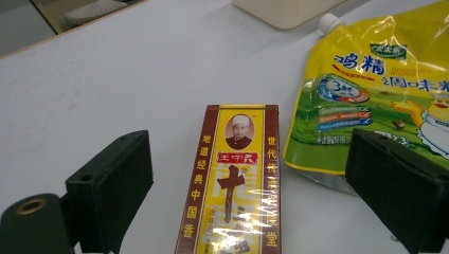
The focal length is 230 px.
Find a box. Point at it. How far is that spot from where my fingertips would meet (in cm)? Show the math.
Where the fingertips would meet: at (244, 142), depth ≈ 11.4 cm
Box: at (231, 217), depth ≈ 13.4 cm
Forward = object depth - fingertip depth = 13.4 - 11.4 = 2.0 cm
Right of the fingertips ≈ -0.6 cm
Down from the fingertips ≈ 4.6 cm
Straight-line distance = √(forward² + right² + down²) = √(2.0² + (-0.6)² + 4.6²) = 5.1 cm
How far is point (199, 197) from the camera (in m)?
0.14
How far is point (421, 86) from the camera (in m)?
0.20
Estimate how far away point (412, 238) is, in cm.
6.7
